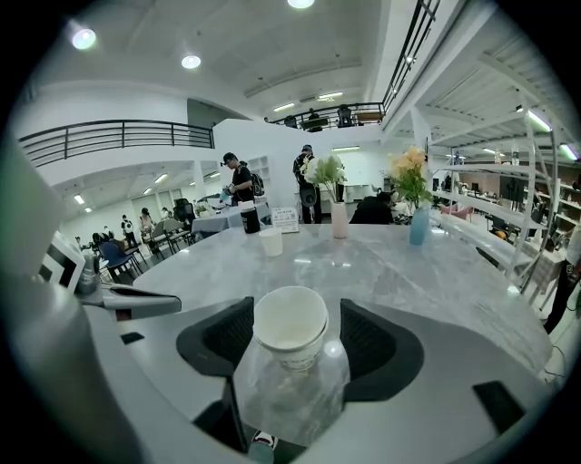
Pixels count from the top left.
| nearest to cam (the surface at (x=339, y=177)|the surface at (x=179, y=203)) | the surface at (x=339, y=177) |
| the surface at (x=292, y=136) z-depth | 3.23 m |
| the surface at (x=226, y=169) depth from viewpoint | 3.98 m |
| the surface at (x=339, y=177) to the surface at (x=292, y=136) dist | 3.70 m |
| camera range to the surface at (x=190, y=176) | 3.99 m |
